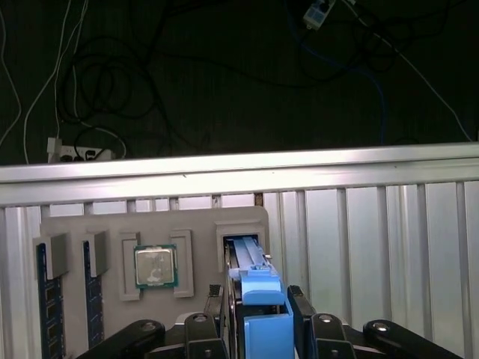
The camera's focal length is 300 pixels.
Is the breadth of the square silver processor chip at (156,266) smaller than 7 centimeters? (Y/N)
Y.
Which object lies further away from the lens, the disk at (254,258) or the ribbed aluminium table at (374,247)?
The ribbed aluminium table sits farther back.
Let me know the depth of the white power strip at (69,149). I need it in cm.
107.5 centimeters or so.
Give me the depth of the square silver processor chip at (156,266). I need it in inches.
It's about 10.1 inches away.
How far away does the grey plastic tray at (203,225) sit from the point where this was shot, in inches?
10.6 inches.
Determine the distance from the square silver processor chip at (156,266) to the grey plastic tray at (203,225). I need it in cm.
It's about 5.4 centimeters.
